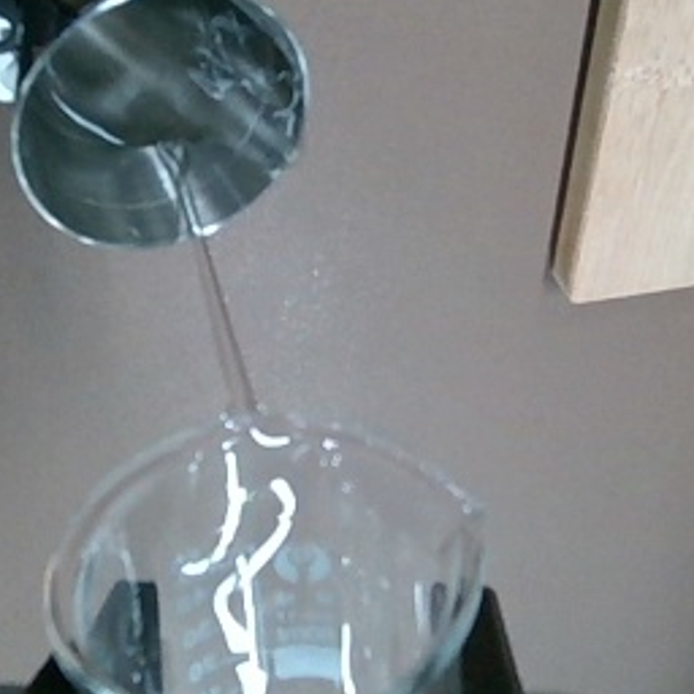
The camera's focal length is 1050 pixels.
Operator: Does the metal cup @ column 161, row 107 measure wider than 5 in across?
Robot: nope
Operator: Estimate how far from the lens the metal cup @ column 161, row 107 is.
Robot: 6.9 in
